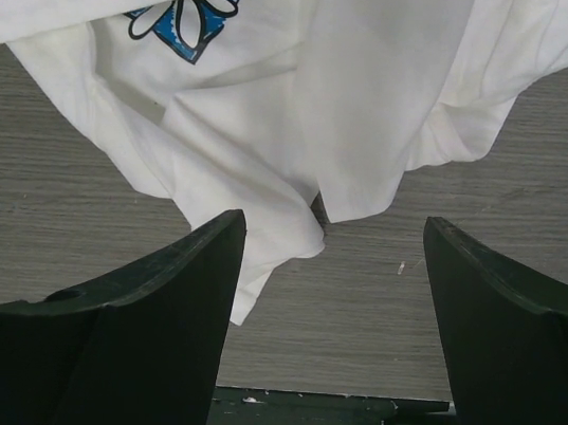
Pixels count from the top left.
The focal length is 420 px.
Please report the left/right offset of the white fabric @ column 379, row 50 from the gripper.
19 millimeters right
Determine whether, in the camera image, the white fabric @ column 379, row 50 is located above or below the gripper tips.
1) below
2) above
2
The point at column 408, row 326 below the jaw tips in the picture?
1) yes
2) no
1
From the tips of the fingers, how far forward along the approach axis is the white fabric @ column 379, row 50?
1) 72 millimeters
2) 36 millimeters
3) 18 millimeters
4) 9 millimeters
1
